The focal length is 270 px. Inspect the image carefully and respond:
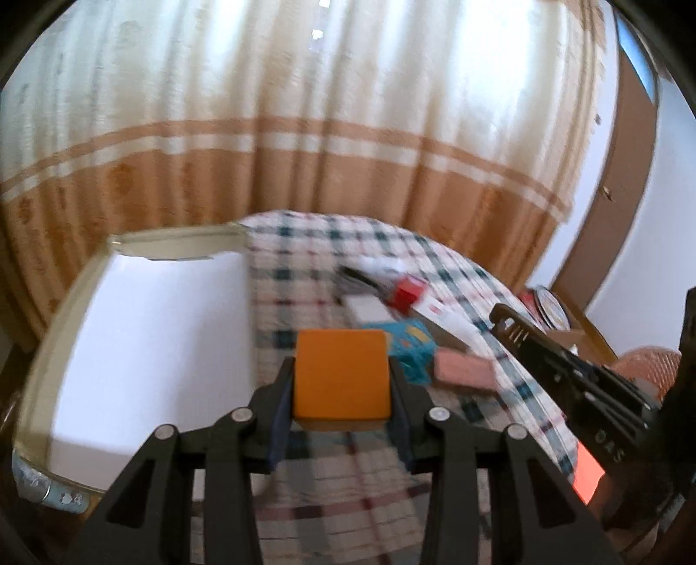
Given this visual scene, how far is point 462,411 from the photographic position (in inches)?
8.52

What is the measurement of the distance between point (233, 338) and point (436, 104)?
0.57 meters

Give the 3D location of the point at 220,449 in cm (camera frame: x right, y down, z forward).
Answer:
(-3.4, 4.3, 6.0)

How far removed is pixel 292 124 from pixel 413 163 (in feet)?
0.79

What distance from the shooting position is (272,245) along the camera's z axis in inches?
14.81

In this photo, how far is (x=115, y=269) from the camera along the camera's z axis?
0.24 m

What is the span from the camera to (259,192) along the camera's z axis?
0.49 meters

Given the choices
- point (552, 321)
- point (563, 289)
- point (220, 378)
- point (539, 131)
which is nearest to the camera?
point (220, 378)

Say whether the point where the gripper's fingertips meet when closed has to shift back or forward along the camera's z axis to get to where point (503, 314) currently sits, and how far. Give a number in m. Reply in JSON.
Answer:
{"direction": "forward", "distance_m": 0.034}

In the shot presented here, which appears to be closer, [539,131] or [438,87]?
[438,87]

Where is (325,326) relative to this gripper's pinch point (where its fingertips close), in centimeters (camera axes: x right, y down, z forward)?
(-1.5, -0.5, 14.7)

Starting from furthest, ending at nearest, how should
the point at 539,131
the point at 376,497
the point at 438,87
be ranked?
the point at 539,131 → the point at 438,87 → the point at 376,497

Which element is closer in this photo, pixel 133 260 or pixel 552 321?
pixel 133 260

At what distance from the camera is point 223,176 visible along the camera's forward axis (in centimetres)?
45.9

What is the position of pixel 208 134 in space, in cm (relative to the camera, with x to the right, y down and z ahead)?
(-27.2, -33.6, 42.5)

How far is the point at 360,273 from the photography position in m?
0.31

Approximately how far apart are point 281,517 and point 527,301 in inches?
43.11

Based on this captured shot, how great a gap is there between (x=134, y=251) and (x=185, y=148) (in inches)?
9.58

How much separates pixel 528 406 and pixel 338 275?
0.27m

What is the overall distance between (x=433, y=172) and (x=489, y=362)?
1.412 ft

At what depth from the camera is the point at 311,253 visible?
0.38 meters

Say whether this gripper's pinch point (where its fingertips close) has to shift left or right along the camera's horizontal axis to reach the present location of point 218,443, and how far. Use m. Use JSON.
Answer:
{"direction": "left", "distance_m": 0.035}

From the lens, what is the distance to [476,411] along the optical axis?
0.710 feet

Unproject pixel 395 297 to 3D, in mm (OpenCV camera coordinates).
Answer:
(65, -1, 307)

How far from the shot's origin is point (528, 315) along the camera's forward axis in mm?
343

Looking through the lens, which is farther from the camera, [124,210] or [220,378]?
[124,210]

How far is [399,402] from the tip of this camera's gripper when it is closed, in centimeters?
4.8
